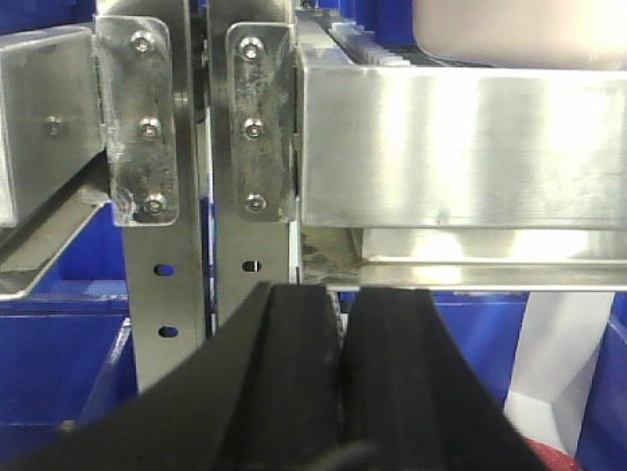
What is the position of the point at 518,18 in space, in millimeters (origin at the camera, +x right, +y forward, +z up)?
(141, 446, 150)

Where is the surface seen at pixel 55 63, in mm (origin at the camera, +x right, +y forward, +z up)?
(-116, 298, 78)

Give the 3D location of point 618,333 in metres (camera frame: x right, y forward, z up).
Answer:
(0.394, 0.865, -0.126)

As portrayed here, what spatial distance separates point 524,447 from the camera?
7.4 cm

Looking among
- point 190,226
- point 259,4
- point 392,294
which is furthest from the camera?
point 190,226

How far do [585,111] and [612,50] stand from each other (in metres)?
0.213

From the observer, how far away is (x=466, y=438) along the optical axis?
7.5 centimetres

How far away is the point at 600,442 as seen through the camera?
35.30 inches

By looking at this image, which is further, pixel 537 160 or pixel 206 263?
pixel 206 263

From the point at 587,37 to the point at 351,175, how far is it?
258 millimetres

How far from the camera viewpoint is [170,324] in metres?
0.436

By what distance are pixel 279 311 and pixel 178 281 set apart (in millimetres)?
326

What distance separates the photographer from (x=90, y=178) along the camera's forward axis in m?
0.388

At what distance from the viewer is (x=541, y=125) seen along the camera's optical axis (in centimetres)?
26.6

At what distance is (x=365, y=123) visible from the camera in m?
0.262

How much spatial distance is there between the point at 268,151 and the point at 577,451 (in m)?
0.738

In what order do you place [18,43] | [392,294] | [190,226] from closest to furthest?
[392,294] < [18,43] < [190,226]

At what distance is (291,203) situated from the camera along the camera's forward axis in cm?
39.8

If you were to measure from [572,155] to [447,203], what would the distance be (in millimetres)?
55

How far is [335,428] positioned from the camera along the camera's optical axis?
79 millimetres

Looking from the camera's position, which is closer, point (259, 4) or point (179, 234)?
point (259, 4)

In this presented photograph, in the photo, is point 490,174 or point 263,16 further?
point 263,16

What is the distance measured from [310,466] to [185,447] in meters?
0.014
